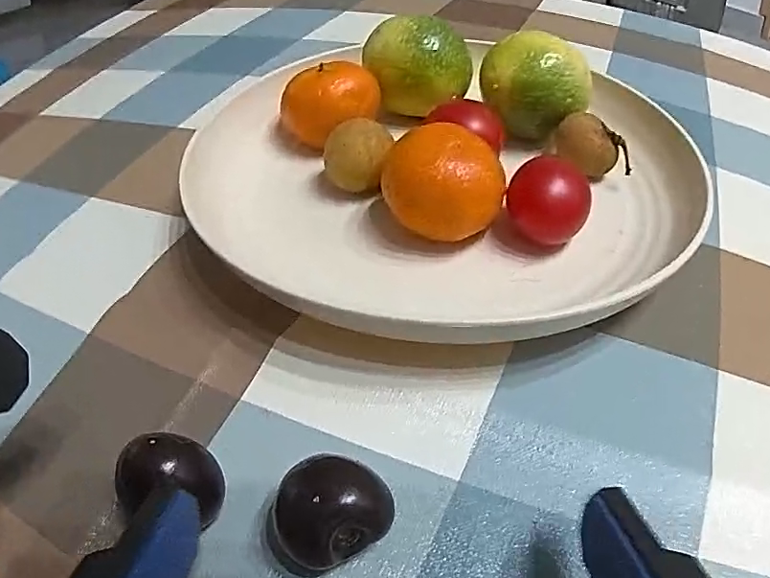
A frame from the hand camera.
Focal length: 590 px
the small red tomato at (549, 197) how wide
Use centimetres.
roughly 2.8 centimetres

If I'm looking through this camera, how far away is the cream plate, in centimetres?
About 19.9 centimetres from the camera.

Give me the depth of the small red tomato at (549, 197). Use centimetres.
It's 18.2 centimetres away.

